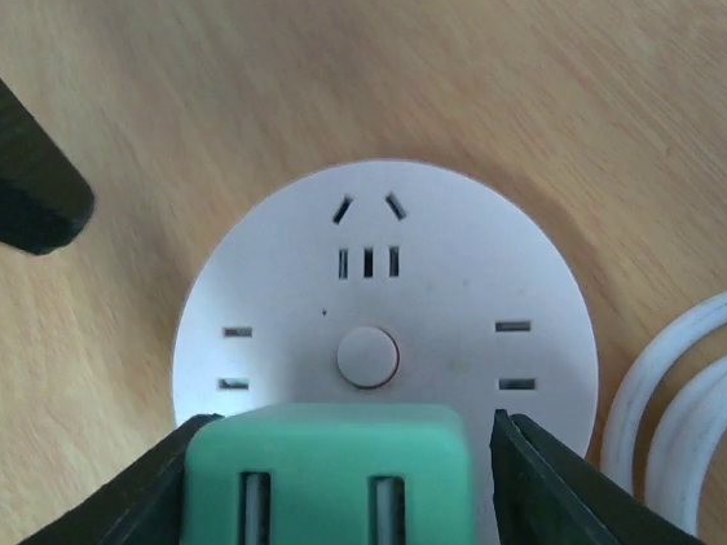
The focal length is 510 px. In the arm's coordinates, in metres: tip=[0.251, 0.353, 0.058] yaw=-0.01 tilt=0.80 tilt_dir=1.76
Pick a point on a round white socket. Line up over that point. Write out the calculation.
Round white socket: at (383, 281)
Going straight down, the gripper lands at: (359, 442)
Error right in the picture ≈ 0.003 m
Error up in the picture ≈ 0.036 m
Picture right, in the arm's axes = (cos(yaw), sin(yaw)) = (cos(-0.01), sin(-0.01)) = (1.000, -0.010)
Picture up, in the arm's axes = (-sin(yaw), cos(yaw)) = (0.010, 1.000)
Move = error right · picture right + error up · picture up = 0.003 · (1.000, -0.010) + 0.036 · (0.010, 1.000) = (0.003, 0.036) m
Target = tip + move = (0.251, 0.353) + (0.003, 0.036) = (0.254, 0.389) m
Distance to move = √(0.003² + 0.036²) = 0.036 m
Lined up before moving (within 0.02 m)? 0.036 ≥ 0.02, so no
